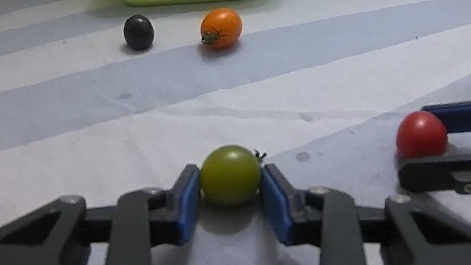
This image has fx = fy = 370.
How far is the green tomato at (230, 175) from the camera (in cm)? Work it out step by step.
Real size ≈ 2.5 cm
Edge pixels: (230, 145), (230, 205)
Apparent size = 205 − 145 = 60 px
Distance = focal length × real size / apparent size = 370 × 2.5 / 60 = 15.4 cm
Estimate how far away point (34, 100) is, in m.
0.22
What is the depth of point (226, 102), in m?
0.22
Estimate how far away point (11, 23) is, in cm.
32.8
